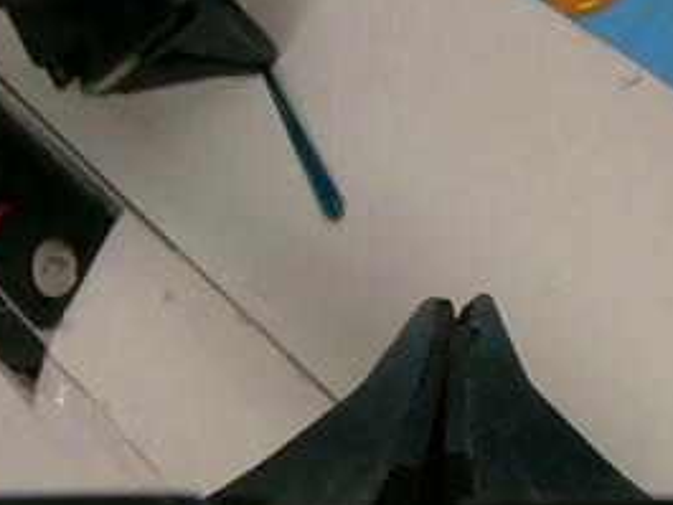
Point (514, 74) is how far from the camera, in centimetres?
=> Its depth is about 39.6 centimetres.
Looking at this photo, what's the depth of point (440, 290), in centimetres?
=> Around 41.6 centimetres.
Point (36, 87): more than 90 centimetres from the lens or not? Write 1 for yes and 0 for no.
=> 0
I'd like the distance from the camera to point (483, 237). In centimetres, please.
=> The camera is 40.5 centimetres from point (483, 237).
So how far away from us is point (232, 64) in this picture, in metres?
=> That's 0.439 metres.
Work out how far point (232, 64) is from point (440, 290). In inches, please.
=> approx 5.2 inches
